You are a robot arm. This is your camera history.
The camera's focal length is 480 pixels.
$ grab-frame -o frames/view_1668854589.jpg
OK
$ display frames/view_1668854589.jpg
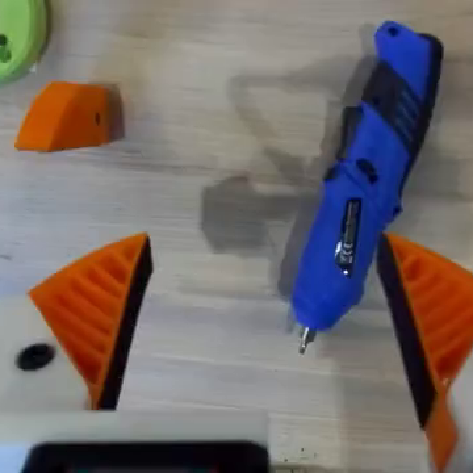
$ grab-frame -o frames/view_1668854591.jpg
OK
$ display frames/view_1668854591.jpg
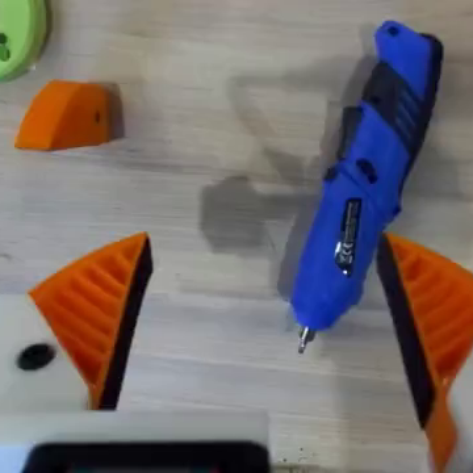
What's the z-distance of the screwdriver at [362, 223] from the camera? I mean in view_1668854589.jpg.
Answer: ~0.305 meters
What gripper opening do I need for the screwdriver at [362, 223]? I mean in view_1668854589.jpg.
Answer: ~0.051 meters
